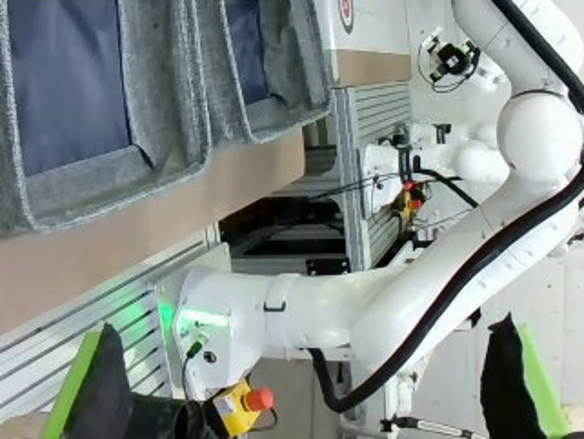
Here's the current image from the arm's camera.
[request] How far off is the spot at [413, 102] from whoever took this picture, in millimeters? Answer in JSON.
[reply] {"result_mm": 3315}
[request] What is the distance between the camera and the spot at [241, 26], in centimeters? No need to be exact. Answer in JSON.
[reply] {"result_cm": 90}
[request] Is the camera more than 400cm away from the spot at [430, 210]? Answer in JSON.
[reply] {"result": false}
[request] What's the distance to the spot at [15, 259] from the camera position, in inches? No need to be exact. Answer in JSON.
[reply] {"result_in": 21}
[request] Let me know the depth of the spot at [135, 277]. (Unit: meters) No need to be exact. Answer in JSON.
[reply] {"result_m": 0.93}
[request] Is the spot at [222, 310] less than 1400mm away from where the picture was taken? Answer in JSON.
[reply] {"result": true}
